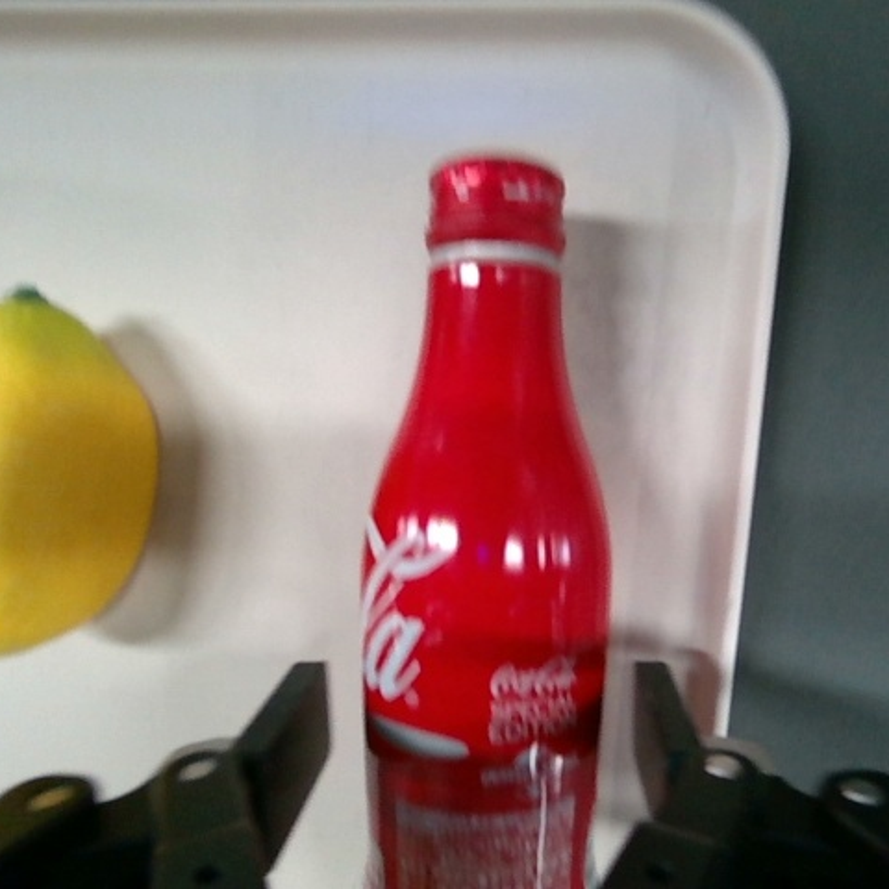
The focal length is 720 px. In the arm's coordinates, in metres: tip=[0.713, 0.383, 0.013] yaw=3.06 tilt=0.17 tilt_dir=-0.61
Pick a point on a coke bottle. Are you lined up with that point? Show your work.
Coke bottle: pixel (488, 558)
Spot straight below the gripper: (471, 690)
Offset right in the image ~ 0.010 m
Offset up in the image ~ 0.035 m
Image right, in the arm's axes = (cos(yaw), sin(yaw)) = (cos(3.06), sin(3.06)) = (-0.997, 0.082)
Image up, in the arm's axes = (-sin(yaw), cos(yaw)) = (-0.082, -0.997)
Move = offset right * image right + offset up * image up = 0.010 * (-0.997, 0.082) + 0.035 * (-0.082, -0.997) = (-0.013, -0.034) m
Target = tip + move = (0.713, 0.383) + (-0.013, -0.034) = (0.700, 0.349) m
Distance to move = sqrt((-0.013)**2 + (-0.034)**2) = 0.036 m
Lined up (within 0.02 m)? 0.036 >= 0.02, so no
